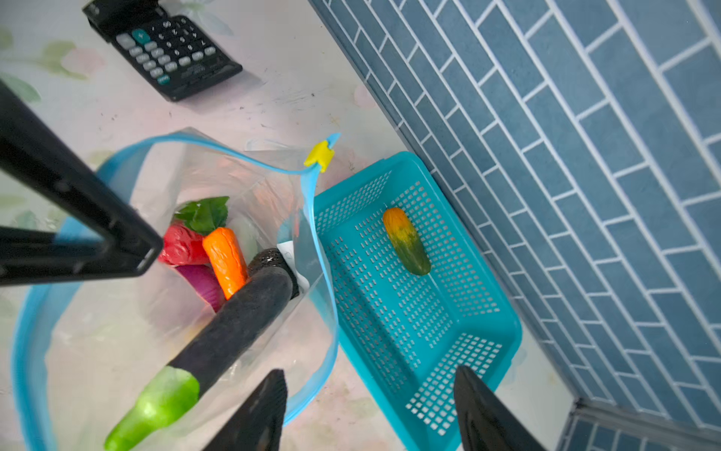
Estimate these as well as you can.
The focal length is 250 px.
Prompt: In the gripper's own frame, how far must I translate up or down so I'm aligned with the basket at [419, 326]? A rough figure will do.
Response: down: 26 cm

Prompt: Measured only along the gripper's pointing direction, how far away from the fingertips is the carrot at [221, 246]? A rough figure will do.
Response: approx. 19 cm

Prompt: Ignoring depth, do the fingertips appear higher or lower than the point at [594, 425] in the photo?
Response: higher

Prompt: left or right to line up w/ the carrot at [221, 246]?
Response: left

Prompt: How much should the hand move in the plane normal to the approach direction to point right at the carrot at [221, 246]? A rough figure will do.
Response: left: 16 cm, down: 5 cm

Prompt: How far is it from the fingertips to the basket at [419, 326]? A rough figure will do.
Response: approx. 40 cm

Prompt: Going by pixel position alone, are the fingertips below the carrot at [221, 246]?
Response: yes

